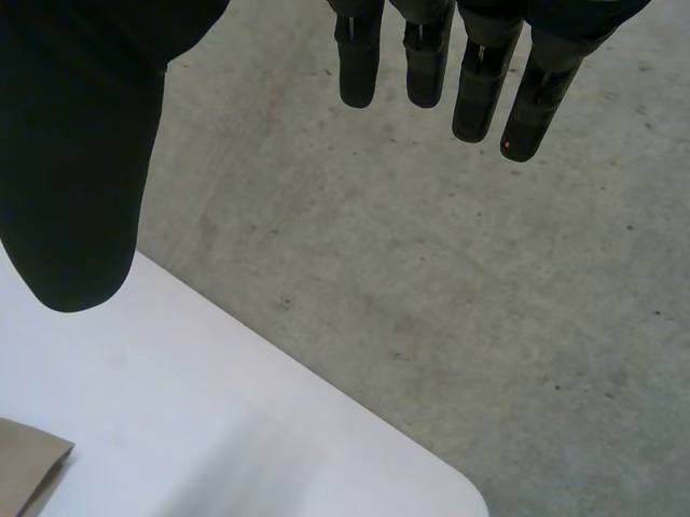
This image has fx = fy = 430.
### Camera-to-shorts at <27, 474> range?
The shorts at <27, 474> lie at roughly 301 millimetres from the camera.

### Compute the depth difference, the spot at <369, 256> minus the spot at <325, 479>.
Subtracting the depth of the spot at <325, 479> from that of the spot at <369, 256> gives 184 millimetres.

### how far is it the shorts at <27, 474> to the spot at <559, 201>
The distance from the shorts at <27, 474> to the spot at <559, 201> is 675 millimetres.

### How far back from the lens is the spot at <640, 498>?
From the look of it, the spot at <640, 498> is 659 millimetres from the camera.

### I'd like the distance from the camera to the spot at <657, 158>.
From the viewpoint of this photo, the spot at <657, 158> is 590 millimetres away.

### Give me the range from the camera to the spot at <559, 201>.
The estimated depth of the spot at <559, 201> from the camera is 622 millimetres.

